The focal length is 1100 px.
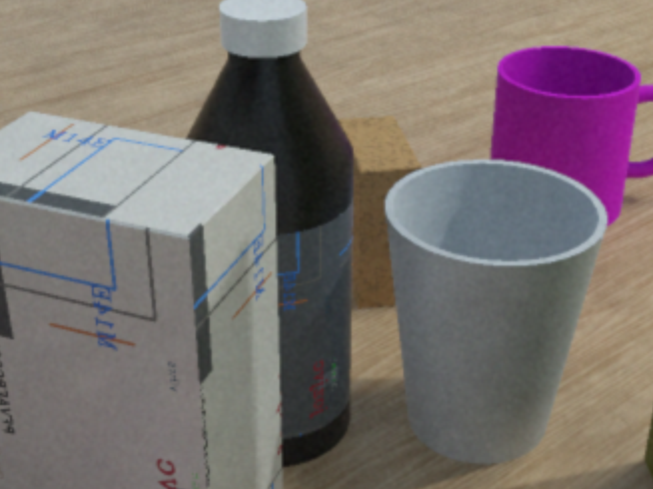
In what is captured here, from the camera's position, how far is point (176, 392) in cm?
33.8

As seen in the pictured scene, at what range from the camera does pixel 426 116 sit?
748 mm

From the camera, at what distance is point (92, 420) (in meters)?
0.358

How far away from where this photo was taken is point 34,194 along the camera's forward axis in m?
0.328

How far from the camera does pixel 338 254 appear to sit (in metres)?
0.410

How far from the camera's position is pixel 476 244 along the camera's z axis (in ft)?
1.537

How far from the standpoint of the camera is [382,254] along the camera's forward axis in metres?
0.530

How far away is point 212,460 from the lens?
0.353 meters
